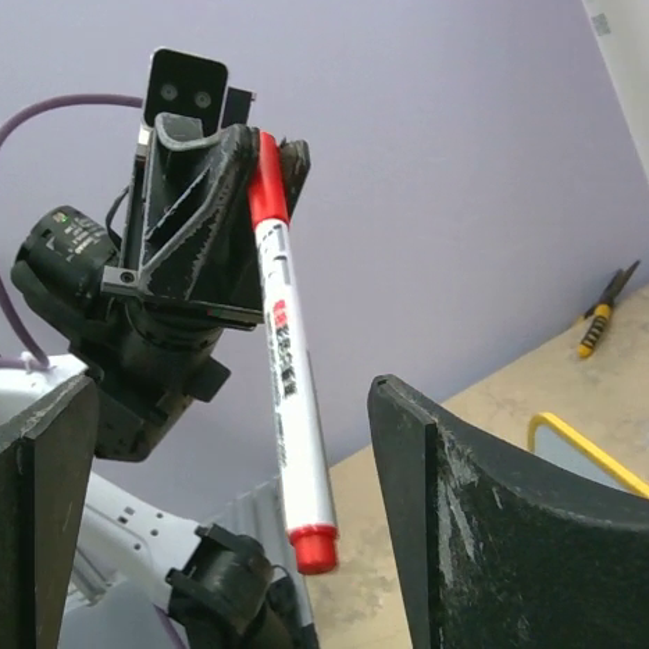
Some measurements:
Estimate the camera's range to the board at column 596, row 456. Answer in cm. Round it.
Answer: Close to 28 cm.
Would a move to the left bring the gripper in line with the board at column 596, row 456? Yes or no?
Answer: No.
